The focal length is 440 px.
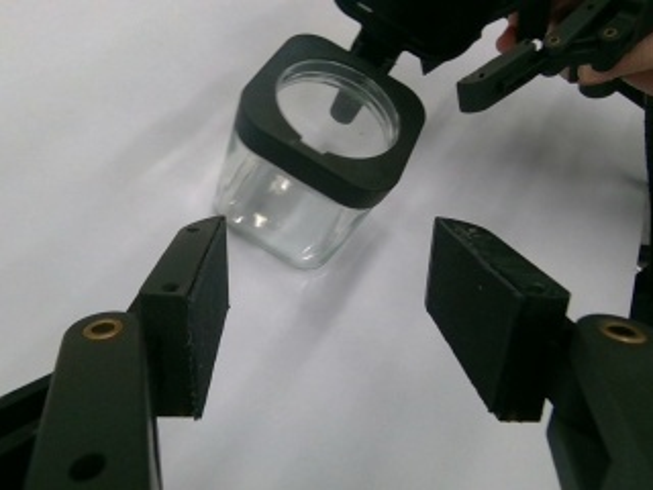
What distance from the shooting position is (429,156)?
323 millimetres

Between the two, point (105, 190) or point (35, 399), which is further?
point (105, 190)

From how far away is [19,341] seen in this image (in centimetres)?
17.5

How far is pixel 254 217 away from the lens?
0.217 meters

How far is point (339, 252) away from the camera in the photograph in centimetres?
25.6

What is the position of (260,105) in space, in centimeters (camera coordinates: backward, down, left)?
(-17.5, -5.6, 2.7)

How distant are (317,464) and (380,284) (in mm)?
101

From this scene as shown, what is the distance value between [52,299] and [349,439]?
0.151 m

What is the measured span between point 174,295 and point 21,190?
0.614ft

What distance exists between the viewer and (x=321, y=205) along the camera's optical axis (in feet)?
0.623

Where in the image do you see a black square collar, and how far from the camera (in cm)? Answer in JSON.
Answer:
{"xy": [333, 117], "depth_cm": 21.6}

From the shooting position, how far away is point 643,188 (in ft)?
1.298

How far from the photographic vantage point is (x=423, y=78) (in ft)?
1.197

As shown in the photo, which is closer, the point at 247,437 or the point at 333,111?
the point at 247,437

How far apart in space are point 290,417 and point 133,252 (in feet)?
0.360

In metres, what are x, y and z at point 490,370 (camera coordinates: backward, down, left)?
(-0.084, 0.023, -0.030)

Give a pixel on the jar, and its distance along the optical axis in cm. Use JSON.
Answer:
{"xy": [303, 192], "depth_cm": 18.7}

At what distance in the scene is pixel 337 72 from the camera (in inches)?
8.24

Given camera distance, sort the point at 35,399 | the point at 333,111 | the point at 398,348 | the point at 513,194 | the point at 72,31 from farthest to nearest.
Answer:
the point at 513,194
the point at 72,31
the point at 398,348
the point at 333,111
the point at 35,399
